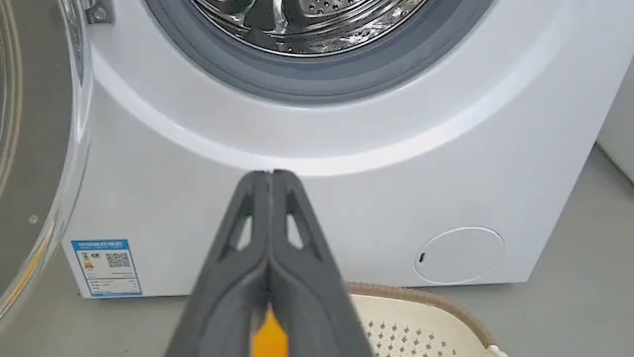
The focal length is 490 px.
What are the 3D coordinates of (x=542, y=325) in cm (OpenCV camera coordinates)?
(30.0, 19.8, 68.4)

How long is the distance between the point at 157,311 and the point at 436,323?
0.372m

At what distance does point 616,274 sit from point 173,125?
67.7cm

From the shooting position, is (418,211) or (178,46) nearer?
(178,46)

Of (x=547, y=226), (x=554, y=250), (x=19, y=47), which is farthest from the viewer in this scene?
(x=554, y=250)

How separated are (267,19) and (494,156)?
0.460 metres

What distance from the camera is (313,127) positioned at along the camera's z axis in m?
0.519

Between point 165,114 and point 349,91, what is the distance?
19.1 centimetres

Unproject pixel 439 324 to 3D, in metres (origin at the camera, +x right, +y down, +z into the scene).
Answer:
(0.125, 0.151, 0.522)

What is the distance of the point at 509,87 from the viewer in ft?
1.641

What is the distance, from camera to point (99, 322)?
0.647 meters

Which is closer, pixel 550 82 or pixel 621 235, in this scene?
pixel 550 82

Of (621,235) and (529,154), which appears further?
(621,235)

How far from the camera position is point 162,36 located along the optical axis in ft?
1.450

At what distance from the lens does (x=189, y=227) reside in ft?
1.871

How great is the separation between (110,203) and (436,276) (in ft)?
1.398

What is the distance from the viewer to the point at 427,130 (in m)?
0.532

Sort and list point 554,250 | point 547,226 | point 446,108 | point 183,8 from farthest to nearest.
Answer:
point 554,250, point 547,226, point 446,108, point 183,8

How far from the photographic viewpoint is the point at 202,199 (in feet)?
1.783

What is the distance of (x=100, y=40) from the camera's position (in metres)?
0.435

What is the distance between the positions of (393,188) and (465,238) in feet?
0.439

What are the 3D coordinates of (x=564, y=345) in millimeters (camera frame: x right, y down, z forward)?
(318, 216, 660)

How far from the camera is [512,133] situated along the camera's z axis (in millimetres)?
527
